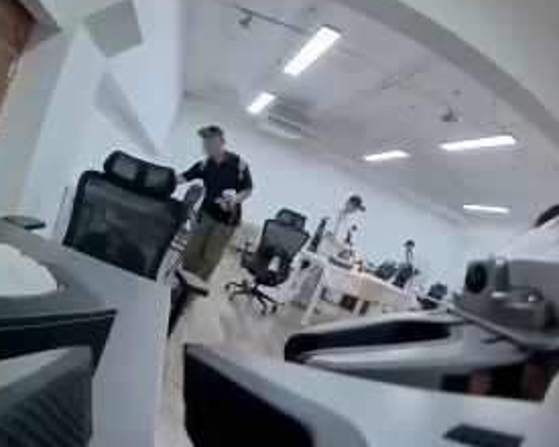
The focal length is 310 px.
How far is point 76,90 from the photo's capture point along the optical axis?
1.001 metres

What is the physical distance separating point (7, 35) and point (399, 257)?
6173 millimetres

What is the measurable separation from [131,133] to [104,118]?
119.1cm

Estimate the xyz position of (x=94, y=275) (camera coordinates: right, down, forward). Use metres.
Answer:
(-0.374, 0.118, 0.557)

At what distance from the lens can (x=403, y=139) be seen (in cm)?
562.5

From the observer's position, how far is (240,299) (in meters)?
3.705

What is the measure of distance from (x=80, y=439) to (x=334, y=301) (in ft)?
18.604

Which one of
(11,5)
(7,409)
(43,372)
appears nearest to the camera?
(7,409)

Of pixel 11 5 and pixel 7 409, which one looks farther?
pixel 11 5

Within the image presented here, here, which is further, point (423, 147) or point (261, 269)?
point (423, 147)

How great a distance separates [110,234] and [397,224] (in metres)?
5.465

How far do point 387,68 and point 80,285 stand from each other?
4.391 metres

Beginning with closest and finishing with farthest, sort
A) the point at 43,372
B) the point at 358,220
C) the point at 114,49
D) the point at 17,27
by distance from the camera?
1. the point at 43,372
2. the point at 17,27
3. the point at 114,49
4. the point at 358,220

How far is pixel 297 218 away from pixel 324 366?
11.245 ft

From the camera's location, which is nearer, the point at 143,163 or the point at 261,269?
the point at 143,163

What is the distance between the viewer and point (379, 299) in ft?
13.512

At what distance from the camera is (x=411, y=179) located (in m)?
6.523

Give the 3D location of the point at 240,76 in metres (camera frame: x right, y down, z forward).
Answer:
(-0.497, -2.402, 4.791)

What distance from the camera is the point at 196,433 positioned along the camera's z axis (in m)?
0.090

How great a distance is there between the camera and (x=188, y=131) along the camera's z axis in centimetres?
493.7

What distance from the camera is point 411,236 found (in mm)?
5947

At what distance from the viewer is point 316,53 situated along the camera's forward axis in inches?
132.59

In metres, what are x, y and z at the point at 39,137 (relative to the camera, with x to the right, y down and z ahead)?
(-0.831, -0.319, 0.836)
